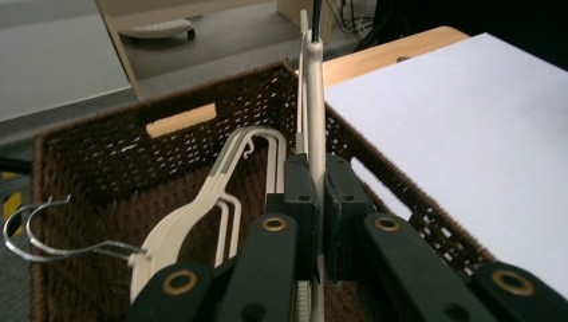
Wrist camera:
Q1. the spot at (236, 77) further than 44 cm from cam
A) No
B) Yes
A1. A) No

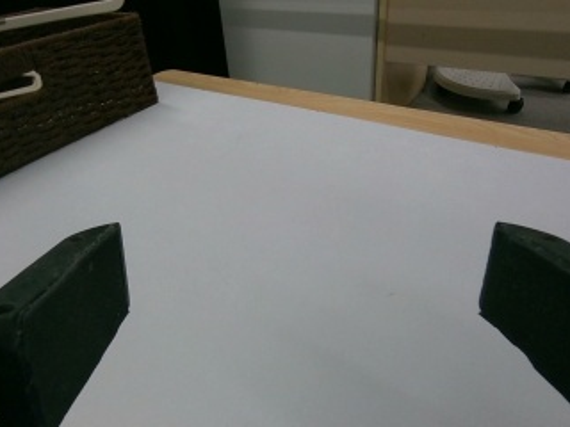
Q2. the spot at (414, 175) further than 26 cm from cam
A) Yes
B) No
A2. A) Yes

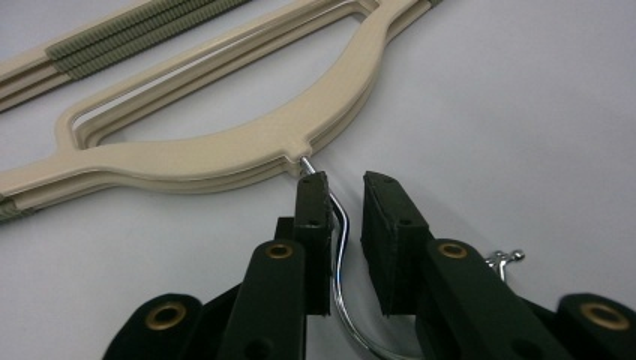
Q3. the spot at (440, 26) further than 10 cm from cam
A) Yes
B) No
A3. A) Yes

